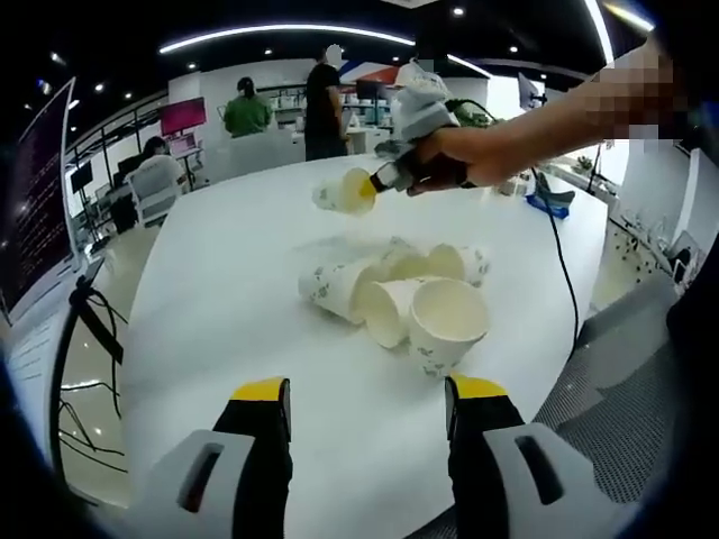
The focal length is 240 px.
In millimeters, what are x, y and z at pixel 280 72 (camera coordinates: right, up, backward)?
(-1625, 3756, -3160)

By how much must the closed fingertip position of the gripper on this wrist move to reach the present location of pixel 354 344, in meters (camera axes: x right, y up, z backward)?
(-0.010, -0.038, -0.143)

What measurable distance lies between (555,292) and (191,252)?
74.5 cm

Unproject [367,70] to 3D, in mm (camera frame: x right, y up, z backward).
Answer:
(65, 4470, -3965)

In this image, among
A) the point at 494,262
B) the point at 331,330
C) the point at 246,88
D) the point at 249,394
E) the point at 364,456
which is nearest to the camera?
the point at 249,394

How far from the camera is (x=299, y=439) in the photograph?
0.174 meters

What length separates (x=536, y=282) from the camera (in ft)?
1.145

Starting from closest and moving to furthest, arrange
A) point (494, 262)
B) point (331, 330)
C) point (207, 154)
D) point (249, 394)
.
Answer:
1. point (249, 394)
2. point (331, 330)
3. point (494, 262)
4. point (207, 154)

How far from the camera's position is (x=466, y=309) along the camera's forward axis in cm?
20.9

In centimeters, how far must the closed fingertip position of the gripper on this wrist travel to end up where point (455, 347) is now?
8.9

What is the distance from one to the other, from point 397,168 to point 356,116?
4.313 meters

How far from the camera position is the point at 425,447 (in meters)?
0.168

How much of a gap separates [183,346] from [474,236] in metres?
0.568

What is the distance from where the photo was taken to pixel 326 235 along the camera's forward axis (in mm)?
469

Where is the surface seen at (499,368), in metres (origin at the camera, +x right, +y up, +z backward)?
(0.158, -0.118, -0.229)

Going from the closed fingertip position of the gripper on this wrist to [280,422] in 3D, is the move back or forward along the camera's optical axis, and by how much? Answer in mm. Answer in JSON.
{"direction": "back", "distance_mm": 53}

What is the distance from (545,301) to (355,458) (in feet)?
1.189

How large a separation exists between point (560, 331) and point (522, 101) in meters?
2.109

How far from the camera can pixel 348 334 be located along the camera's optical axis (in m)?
0.279

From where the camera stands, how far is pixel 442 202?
24.60 inches

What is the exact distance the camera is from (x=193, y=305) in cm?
30.3

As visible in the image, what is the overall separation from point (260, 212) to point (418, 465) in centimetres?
62.2

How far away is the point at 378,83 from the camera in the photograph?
308.3 cm

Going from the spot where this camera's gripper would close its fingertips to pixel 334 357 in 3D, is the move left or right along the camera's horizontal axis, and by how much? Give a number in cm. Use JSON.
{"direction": "left", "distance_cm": 3.2}

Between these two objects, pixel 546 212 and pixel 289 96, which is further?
pixel 289 96

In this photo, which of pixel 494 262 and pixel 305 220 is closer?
pixel 494 262

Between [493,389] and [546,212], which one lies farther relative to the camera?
[546,212]
